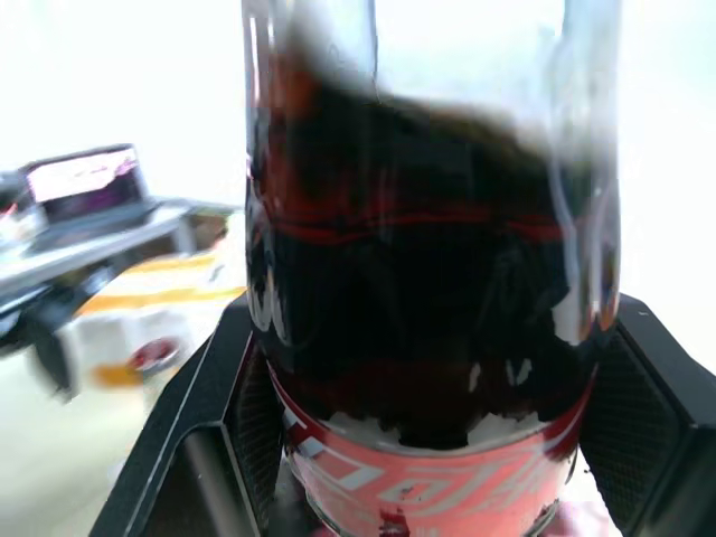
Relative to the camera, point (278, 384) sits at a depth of 6.3 cm.
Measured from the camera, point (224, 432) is 5.6 cm away.
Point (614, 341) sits 6.6 cm from the camera.
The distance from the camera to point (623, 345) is 6.5 cm.
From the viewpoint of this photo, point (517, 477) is 6.1 cm away.
